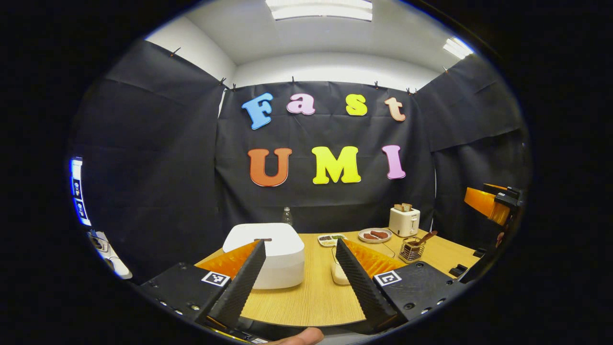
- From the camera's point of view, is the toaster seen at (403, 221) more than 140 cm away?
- No
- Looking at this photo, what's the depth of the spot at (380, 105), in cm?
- It's about 104.6 cm away.
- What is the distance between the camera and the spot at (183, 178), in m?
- Approximately 0.727 m.
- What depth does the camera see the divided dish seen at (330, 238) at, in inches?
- Roughly 30.6 in.
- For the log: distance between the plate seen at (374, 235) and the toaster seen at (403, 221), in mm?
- roughly 190 mm
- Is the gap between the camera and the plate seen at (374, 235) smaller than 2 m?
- Yes
